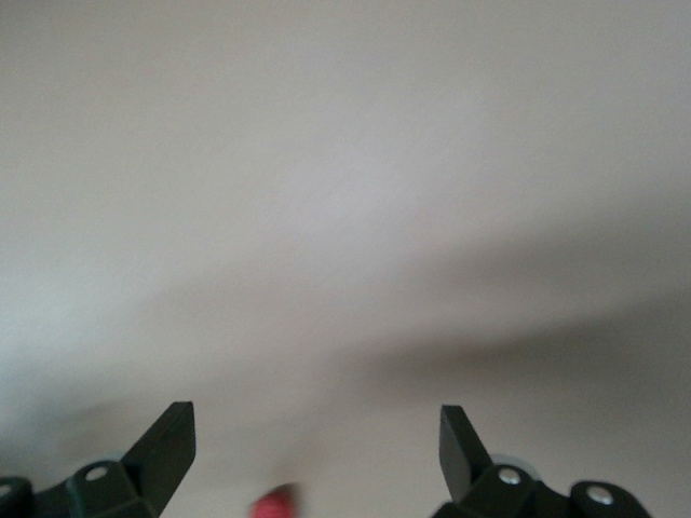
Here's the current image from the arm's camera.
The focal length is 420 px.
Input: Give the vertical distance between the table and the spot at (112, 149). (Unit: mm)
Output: The spot at (112, 149) is 0 millimeters above the table.
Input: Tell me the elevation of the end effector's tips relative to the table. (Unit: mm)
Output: The fingertips are 119 millimeters off the table.
